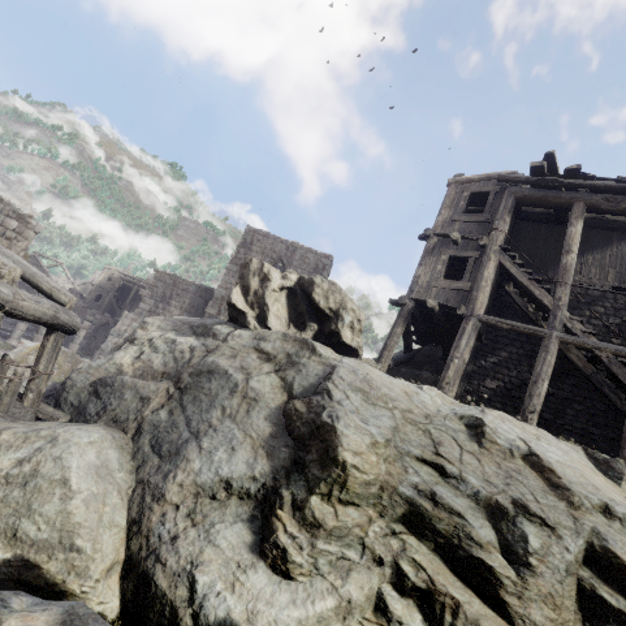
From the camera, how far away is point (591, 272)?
14398 millimetres

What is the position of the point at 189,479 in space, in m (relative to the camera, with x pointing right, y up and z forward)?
(-2.17, -2.93, 7.56)

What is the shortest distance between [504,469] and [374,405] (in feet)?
8.54

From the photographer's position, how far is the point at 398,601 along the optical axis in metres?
6.14

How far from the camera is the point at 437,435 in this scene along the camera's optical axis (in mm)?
8010

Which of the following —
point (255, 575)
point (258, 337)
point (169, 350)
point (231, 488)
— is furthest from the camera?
point (169, 350)

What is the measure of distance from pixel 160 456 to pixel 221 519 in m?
2.19

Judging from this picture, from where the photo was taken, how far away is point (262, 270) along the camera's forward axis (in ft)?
38.6

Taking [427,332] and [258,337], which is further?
[427,332]

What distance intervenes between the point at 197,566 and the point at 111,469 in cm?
267

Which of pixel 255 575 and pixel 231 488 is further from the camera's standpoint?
pixel 231 488

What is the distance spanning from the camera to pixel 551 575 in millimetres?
6222

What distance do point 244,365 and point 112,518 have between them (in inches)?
147

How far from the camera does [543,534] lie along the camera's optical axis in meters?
6.51

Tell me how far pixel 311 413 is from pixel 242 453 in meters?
1.45

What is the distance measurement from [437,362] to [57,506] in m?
12.5

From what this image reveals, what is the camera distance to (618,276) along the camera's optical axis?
1400 centimetres

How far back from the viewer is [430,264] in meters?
14.8

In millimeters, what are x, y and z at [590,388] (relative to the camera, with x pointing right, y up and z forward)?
(8841, -2401, 13041)

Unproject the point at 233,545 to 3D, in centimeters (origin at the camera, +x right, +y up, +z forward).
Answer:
(-119, -353, 652)

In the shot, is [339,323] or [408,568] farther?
[339,323]

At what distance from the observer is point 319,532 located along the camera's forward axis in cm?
628

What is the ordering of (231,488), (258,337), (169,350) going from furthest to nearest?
(169,350) → (258,337) → (231,488)
